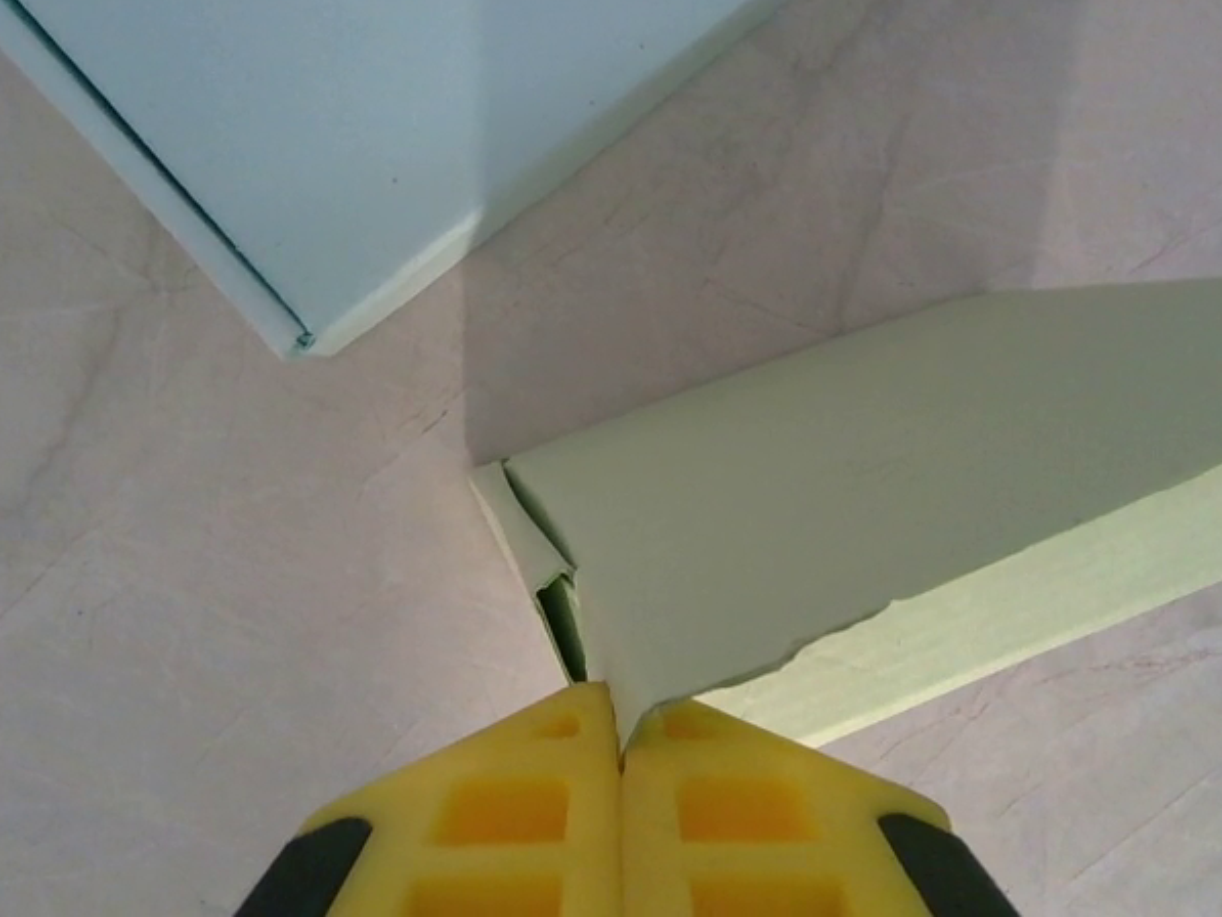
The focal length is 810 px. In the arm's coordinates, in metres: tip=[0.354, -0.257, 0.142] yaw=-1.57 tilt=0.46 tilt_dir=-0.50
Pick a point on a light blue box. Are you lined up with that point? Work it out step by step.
Light blue box: pixel (279, 99)
Where the gripper would land: (509, 540)
Offset right in the image ≈ -0.047 m
Offset up in the image ≈ 0.095 m
Image right, in the arm's axes = (cos(yaw), sin(yaw)) = (cos(-1.57), sin(-1.57)) = (0.001, -1.000)
Image up, in the arm's axes = (-sin(yaw), cos(yaw)) = (1.000, 0.001)
Move = offset right · image right + offset up · image up = -0.047 · (0.001, -1.000) + 0.095 · (1.000, 0.001) = (0.095, 0.047) m
New position = tip + move = (0.354, -0.257) + (0.095, 0.047) = (0.449, -0.210) m
Distance to move = √(0.095² + 0.047²) = 0.106 m
Lined up (within 0.02 m)? 0.106 ≥ 0.02, so no
